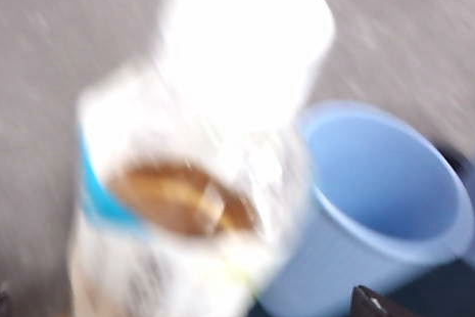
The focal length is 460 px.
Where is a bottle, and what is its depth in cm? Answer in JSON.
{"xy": [194, 165], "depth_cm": 10.3}
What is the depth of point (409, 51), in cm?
52.4
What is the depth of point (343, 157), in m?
0.257
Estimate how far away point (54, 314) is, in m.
0.262
